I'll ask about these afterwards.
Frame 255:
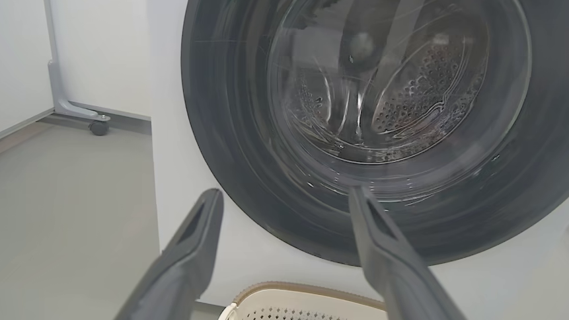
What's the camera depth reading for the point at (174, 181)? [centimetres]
Approximately 40.0 centimetres
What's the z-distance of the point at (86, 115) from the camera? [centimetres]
Approximately 87.3 centimetres
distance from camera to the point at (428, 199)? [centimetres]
Approximately 34.3 centimetres
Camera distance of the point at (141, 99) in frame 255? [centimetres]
Approximately 85.3 centimetres
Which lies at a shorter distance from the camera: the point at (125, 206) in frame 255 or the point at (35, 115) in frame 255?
The point at (125, 206) in frame 255
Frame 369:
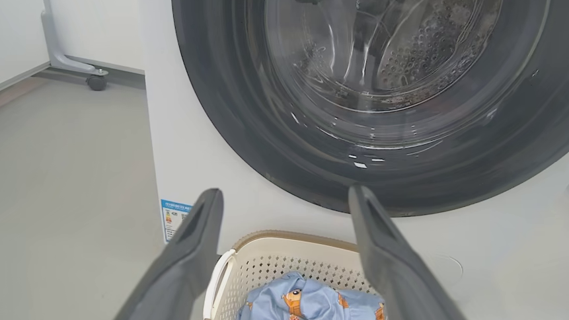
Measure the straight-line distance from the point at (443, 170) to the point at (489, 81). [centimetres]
Approximately 9.4 centimetres
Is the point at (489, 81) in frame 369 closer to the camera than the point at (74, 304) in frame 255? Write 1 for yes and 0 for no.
1
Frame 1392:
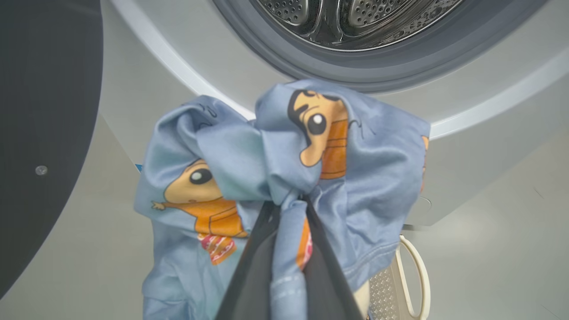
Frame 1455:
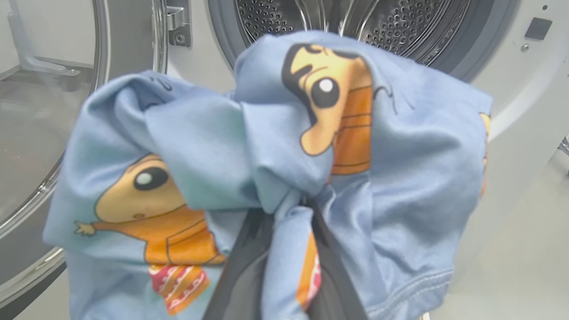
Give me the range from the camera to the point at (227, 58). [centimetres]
Approximately 27.6 centimetres
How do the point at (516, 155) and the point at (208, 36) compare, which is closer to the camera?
The point at (208, 36)
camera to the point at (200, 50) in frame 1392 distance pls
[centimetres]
Approximately 19.8 centimetres
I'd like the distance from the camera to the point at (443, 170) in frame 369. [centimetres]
Approximately 32.0 centimetres
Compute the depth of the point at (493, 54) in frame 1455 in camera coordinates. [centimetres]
Approximately 32.5 centimetres
